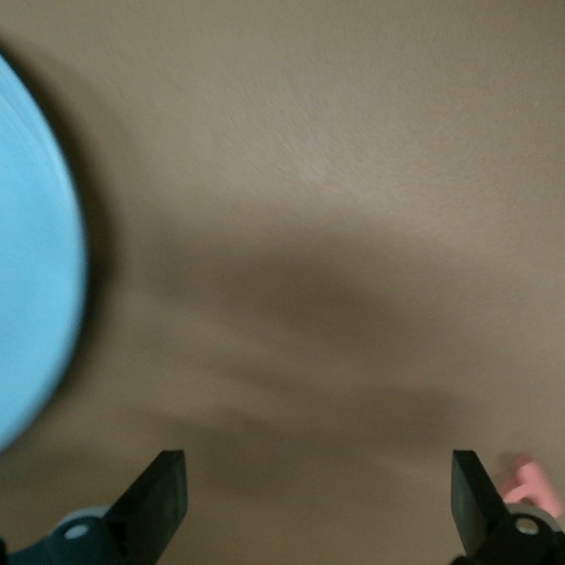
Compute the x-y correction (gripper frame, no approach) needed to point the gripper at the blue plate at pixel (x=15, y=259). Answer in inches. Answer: 4.8 in to the left and 2.8 in up
